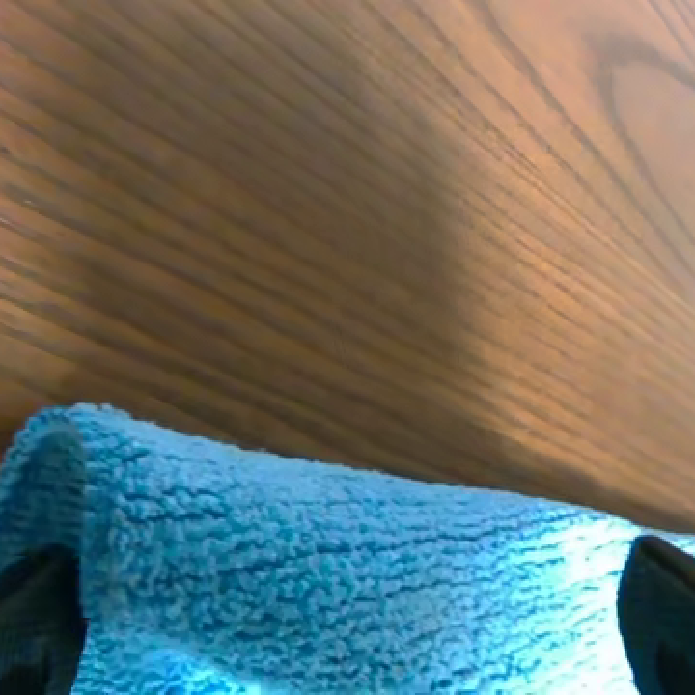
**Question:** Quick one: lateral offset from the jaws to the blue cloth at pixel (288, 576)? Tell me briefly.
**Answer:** Just about 7 millimetres to the left.

